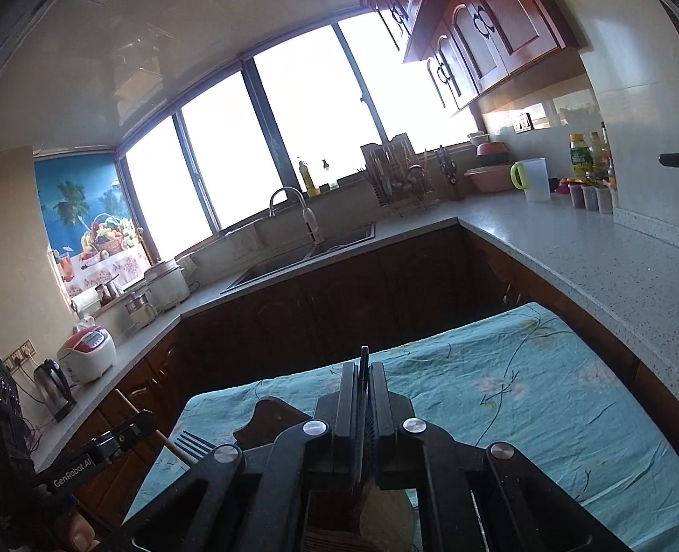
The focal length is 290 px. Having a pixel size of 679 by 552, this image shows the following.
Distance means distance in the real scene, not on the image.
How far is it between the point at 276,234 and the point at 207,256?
1.802 feet

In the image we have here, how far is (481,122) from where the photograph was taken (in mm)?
1501

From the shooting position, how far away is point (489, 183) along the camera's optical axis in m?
1.246

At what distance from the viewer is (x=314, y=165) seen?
165.2cm

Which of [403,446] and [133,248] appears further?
[133,248]

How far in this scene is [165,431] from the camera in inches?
38.26

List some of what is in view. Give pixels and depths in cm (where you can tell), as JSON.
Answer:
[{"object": "metal fork", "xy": [192, 443], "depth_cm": 42.9}, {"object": "slim dark-handled utensil", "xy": [364, 360]}]

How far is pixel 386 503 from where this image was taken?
148mm

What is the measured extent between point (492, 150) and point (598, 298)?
1236 millimetres

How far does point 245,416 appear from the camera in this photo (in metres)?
0.465

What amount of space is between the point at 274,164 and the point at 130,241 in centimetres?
131.8

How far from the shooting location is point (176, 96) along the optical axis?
164.0 centimetres

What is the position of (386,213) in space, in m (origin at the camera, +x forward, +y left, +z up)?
(1.564, -0.259, 0.350)

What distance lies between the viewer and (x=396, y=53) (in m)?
1.352

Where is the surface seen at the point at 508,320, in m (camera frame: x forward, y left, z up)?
(0.431, -0.292, -0.074)

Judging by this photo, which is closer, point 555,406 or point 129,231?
point 555,406

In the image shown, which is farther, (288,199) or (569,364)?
(288,199)

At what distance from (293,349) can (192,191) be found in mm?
1450
